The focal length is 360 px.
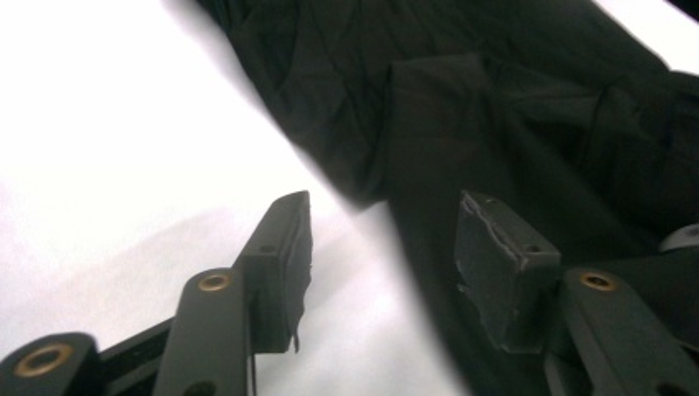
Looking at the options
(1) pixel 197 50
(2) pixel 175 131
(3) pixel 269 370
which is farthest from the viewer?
(1) pixel 197 50

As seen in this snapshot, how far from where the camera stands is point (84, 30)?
0.527 ft

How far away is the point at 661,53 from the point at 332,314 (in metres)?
0.381

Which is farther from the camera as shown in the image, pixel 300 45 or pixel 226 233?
pixel 300 45

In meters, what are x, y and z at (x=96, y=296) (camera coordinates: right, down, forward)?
(-0.078, 0.030, 0.109)

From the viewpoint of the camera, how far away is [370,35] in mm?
203

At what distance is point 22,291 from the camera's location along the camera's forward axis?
105mm

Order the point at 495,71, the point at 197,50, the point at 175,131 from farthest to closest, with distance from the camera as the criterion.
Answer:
the point at 495,71 > the point at 197,50 > the point at 175,131

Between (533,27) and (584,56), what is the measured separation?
0.044 meters

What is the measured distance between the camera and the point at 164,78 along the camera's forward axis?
0.522 ft

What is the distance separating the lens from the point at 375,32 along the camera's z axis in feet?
0.673

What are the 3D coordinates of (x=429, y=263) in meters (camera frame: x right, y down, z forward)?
(0.029, 0.024, 0.131)

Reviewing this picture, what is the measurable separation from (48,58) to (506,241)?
0.187 metres

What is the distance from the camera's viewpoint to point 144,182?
132 millimetres

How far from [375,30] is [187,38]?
101 mm

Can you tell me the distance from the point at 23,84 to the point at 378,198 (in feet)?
0.484

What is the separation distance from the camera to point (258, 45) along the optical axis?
16.9 cm

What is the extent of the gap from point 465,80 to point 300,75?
0.087 meters

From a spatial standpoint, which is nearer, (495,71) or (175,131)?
(175,131)

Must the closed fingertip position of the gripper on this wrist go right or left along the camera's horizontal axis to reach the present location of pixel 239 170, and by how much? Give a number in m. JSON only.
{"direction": "left", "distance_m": 0.054}

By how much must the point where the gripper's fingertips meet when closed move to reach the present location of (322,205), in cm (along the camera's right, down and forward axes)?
(-2.1, -0.5, 3.4)

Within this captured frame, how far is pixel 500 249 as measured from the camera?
74 millimetres

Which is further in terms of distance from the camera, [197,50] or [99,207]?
[197,50]

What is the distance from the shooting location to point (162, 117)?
0.148 meters

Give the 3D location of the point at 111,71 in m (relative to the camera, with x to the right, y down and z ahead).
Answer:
(-0.103, -0.055, 0.153)

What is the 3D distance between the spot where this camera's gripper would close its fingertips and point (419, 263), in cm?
3.3

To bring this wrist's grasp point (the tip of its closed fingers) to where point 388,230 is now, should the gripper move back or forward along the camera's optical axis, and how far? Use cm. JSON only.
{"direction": "forward", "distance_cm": 3.5}
